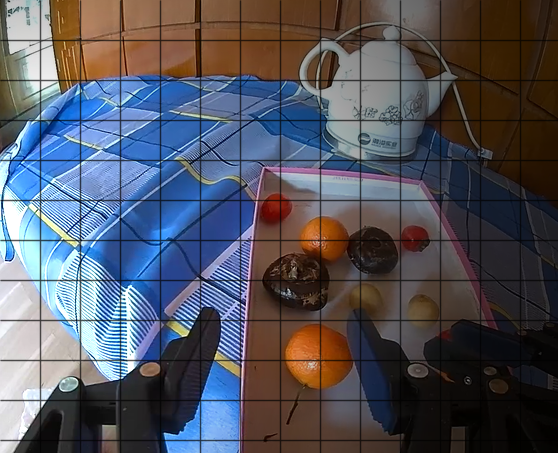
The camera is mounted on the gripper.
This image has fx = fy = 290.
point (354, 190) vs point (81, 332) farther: Point (354, 190)
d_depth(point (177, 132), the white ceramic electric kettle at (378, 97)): 0.099 meters
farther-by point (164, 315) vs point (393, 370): 0.126 meters
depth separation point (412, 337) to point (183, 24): 0.433 meters
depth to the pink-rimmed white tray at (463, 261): 0.220 meters
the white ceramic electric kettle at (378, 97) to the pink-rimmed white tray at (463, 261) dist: 0.233 meters
